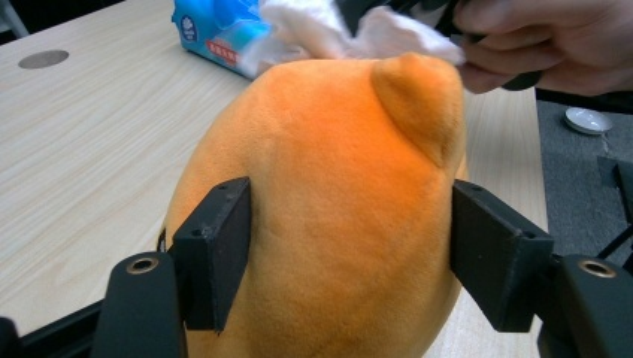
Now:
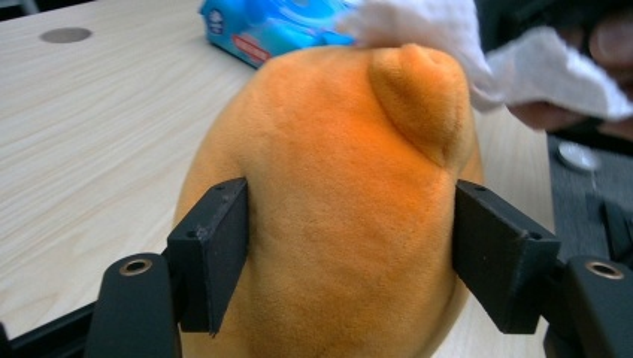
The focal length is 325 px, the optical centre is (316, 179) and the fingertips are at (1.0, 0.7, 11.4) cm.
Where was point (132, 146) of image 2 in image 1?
[111, 167]
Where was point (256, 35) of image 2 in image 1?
[227, 38]
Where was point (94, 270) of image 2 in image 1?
[78, 298]
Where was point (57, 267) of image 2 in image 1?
[41, 299]
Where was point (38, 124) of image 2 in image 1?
[19, 154]
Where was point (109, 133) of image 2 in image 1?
[89, 155]
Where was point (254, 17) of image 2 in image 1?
[223, 20]
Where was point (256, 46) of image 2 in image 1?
[229, 50]
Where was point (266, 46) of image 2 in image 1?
[237, 48]
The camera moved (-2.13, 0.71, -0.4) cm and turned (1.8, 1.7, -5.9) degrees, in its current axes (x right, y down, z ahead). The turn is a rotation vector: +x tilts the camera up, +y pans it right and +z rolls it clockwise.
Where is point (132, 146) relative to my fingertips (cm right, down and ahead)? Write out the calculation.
In image 1: (111, 167)
Lens distortion: small
Without the rotation = (111, 167) rotated by (-1.8, -1.7, 5.9) degrees = (99, 155)
Disparity in x = 99 - 132 = -33 px
Pixels from centre = 99 - 316 = -217 px
Depth = (focal length * move right - pixels from centre * move ahead) / disparity = (325 * (-2.13) - (-217) * (-0.4)) / (-33) = (-692.25 - 86.8) / (-33) = -779.05 / (-33) = 23.6 cm
Right of the camera = (x - centre x) * depth / focal length = (132 - 316) * 23.6 / 325 = -13.4 cm
Down from the camera = (y - centre y) * depth / focal length = (146 - 179) * 23.6 / 325 = -2.4 cm
Offset = (right, down, depth) - fingertips = (-13.4, -2.4, 23.6) - (1.0, 0.7, 11.4) = (-14.4, -3.1, 12.2) cm
Between the fingers? no
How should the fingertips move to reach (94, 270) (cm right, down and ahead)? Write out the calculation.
In image 1: (78, 298)
Lens distortion: small
Without the rotation = (78, 298) rotated by (-1.8, -1.7, 5.9) degrees = (48, 286)
Disparity in x = 48 - 94 = -46 px
Pixels from centre = 48 - 316 = -268 px
Depth = (focal length * move right - pixels from centre * move ahead) / disparity = (325 * (-2.13) - (-268) * (-0.4)) / (-46) = (-692.25 - 107.2) / (-46) = -799.45 / (-46) = 17.4 cm
Right of the camera = (x - centre x) * depth / focal length = (94 - 316) * 17.4 / 325 = -11.9 cm
Down from the camera = (y - centre y) * depth / focal length = (270 - 179) * 17.4 / 325 = 4.9 cm
Offset = (right, down, depth) - fingertips = (-11.9, 4.9, 17.4) - (1.0, 0.7, 11.4) = (-12.9, 4.2, 6.0) cm
Between the fingers? no
